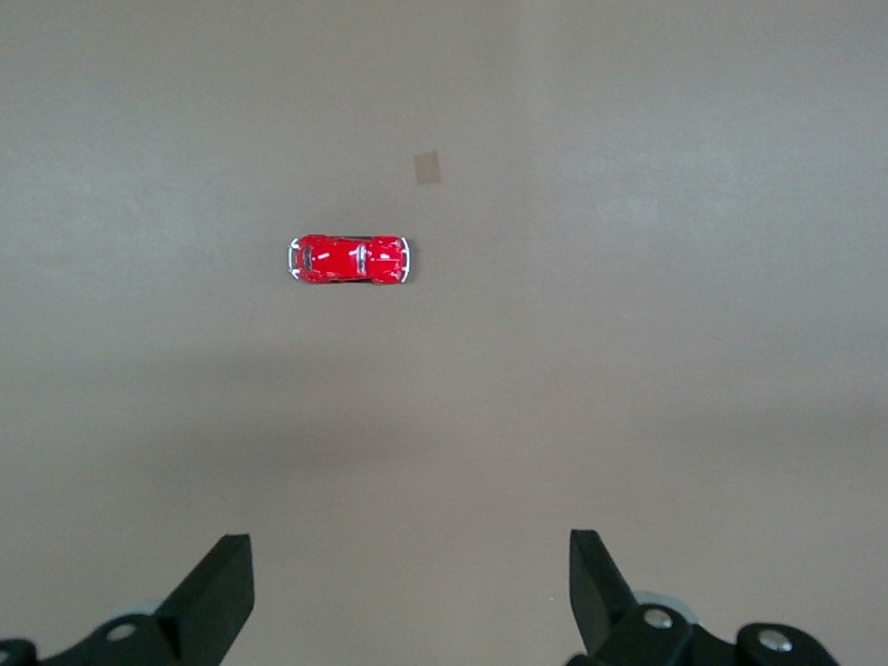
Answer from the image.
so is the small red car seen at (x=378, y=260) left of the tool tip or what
yes

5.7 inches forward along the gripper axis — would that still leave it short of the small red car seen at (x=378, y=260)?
yes

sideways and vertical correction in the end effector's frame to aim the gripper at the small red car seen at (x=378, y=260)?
2.2 inches to the left, 4.2 inches up

